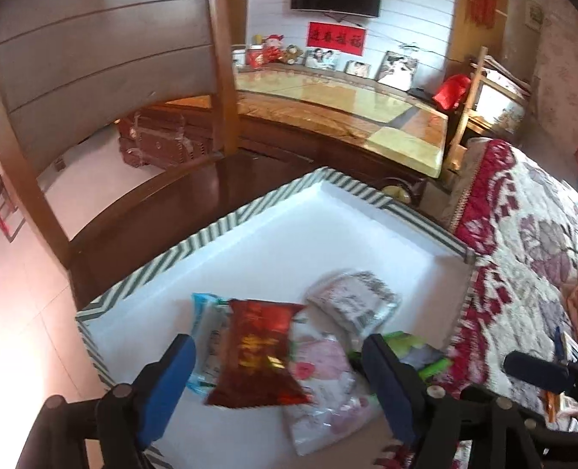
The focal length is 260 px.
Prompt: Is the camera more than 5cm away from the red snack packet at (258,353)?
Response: yes

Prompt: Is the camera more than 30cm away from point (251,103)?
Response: yes

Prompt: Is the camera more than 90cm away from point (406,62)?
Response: yes

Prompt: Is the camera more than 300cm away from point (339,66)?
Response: no

